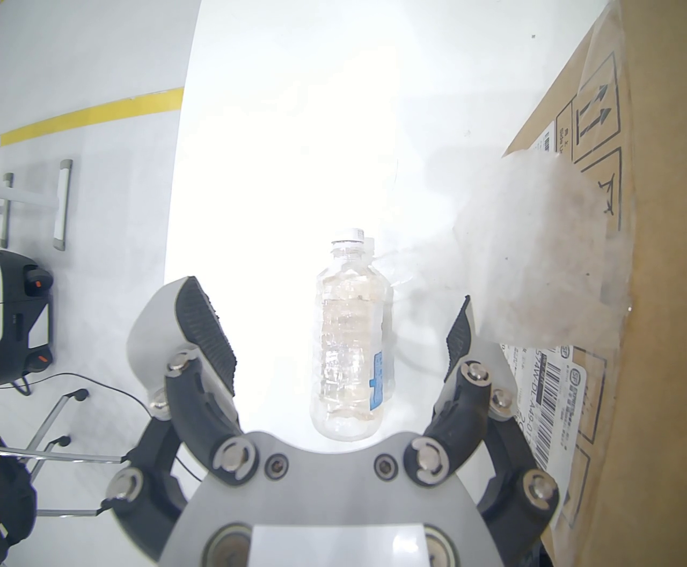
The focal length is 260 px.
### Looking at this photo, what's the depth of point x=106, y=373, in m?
1.164 meters

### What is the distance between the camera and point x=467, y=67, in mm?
227 millimeters

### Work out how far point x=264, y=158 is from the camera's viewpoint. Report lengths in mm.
286 millimeters

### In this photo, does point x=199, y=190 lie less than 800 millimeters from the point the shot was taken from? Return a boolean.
true

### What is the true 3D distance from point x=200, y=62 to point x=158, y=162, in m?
0.971 meters

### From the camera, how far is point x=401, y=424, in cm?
25.1 centimeters

